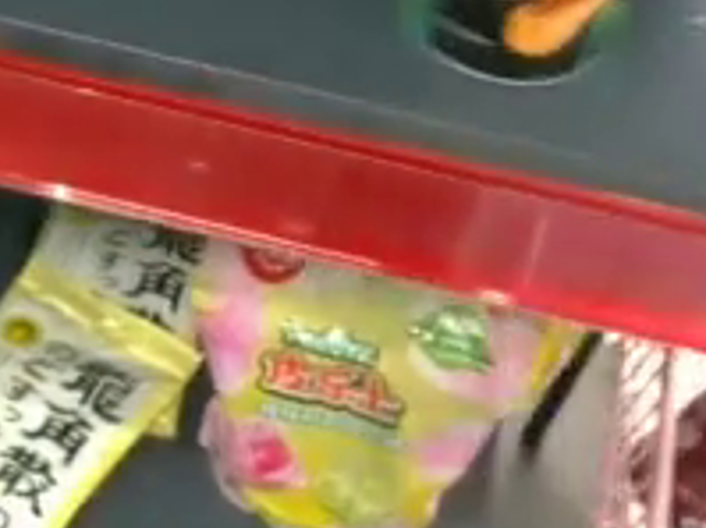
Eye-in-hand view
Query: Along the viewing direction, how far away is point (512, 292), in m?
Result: roughly 0.34 meters
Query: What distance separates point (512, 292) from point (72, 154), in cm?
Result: roughly 13 centimeters
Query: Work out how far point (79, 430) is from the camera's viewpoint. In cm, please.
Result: roughly 68 centimeters
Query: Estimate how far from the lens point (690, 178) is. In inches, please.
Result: roughly 13 inches
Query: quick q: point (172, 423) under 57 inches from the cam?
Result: yes
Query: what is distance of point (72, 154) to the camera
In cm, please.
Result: roughly 33 centimeters
